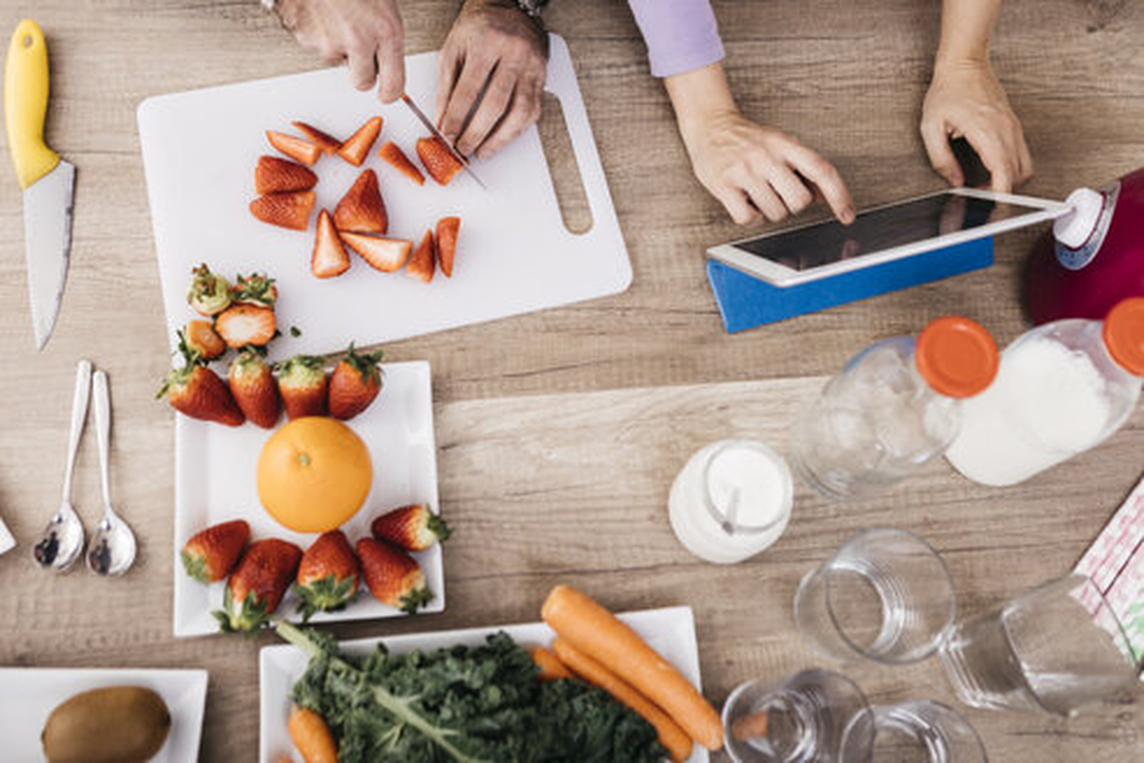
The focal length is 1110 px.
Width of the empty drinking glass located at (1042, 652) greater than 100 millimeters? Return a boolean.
False
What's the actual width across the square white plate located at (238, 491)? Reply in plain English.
Something like 180 millimeters.
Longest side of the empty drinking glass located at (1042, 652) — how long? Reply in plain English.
around 115 millimeters
